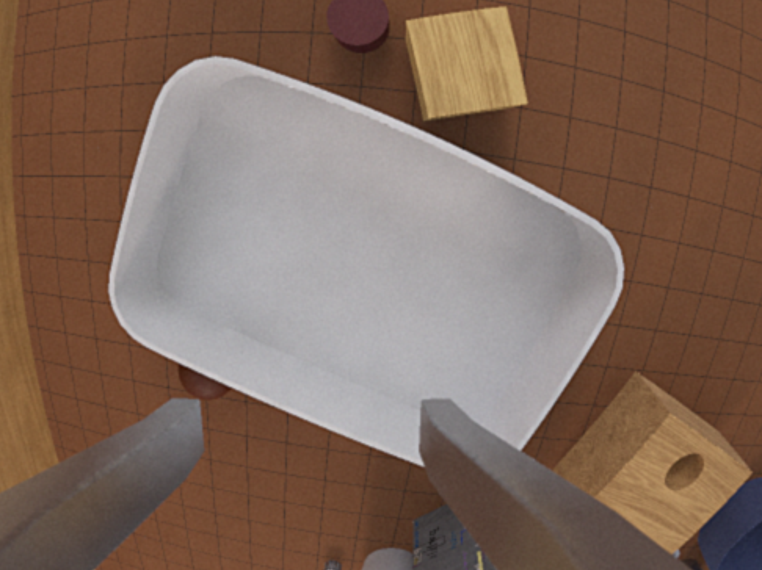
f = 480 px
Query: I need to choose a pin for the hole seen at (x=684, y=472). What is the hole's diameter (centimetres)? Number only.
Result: 4.2
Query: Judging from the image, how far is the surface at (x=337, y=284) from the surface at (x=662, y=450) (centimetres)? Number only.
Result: 30.7
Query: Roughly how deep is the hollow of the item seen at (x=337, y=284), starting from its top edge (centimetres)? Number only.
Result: 7.2
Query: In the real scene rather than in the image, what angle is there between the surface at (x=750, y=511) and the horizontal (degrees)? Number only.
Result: 89
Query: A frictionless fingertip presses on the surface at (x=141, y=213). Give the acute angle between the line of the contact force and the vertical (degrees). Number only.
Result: 90
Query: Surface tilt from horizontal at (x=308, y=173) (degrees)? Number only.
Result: 0
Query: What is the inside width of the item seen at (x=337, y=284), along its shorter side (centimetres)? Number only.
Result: 20.6
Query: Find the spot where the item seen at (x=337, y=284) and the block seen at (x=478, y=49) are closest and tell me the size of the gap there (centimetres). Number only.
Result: 0.9
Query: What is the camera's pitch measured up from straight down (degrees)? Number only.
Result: 18
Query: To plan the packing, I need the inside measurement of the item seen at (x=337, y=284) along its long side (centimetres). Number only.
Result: 32.4
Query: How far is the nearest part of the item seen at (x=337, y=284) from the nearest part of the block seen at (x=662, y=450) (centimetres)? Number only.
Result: 9.6
